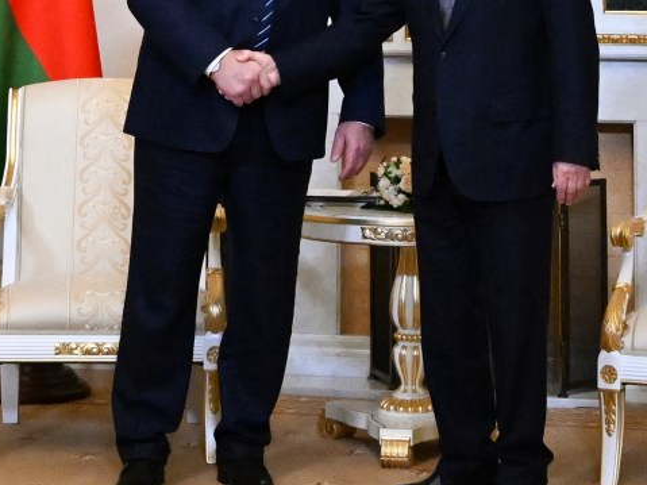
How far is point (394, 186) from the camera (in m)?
4.074
